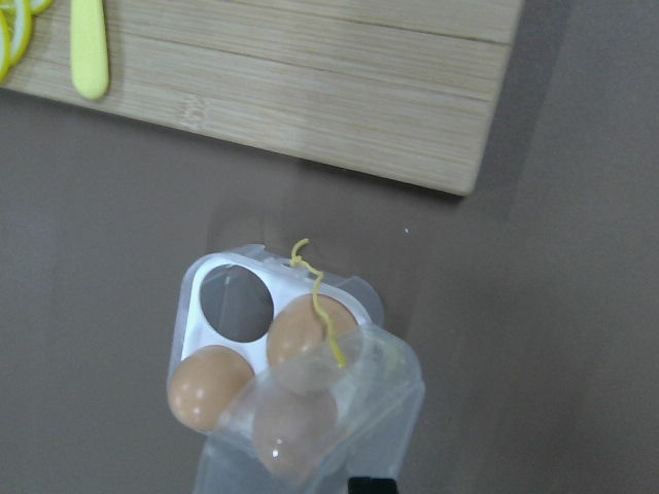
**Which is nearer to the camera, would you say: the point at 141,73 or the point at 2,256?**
The point at 141,73

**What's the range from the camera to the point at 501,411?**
9.5 inches

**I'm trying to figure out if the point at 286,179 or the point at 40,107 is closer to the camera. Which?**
The point at 286,179

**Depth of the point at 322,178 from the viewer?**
9.7 inches

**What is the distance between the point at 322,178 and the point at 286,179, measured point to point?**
0.8 inches

